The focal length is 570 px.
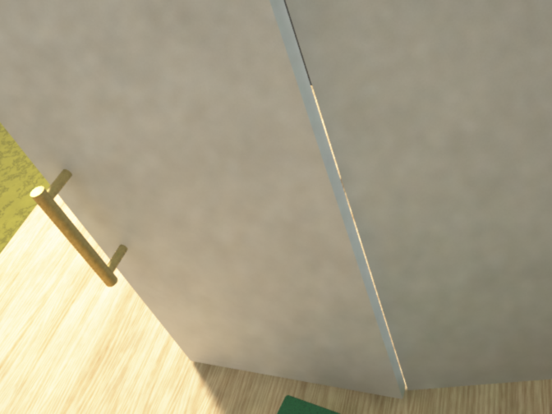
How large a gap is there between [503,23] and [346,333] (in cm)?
28.7

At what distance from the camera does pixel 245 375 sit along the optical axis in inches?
24.08

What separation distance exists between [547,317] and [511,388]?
10.6 centimetres

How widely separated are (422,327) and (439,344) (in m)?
0.031

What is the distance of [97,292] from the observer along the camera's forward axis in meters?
0.776

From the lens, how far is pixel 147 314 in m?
0.719

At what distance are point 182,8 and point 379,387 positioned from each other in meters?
0.394

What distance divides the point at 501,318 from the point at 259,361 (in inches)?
9.72

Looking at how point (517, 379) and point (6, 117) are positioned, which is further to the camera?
point (517, 379)

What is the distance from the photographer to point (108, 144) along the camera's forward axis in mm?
393

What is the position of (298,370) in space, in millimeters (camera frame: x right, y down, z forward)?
(23, 164, 567)

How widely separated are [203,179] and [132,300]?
0.410 m

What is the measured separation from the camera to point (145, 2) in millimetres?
292

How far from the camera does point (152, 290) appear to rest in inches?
21.28

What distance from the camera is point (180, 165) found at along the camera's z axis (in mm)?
383

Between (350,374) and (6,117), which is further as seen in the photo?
(350,374)

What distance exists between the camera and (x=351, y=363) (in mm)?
517

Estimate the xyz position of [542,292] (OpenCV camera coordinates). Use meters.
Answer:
(0.200, 0.064, 0.422)

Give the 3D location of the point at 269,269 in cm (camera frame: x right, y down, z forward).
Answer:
(-0.5, 4.9, 44.3)

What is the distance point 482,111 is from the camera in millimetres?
313
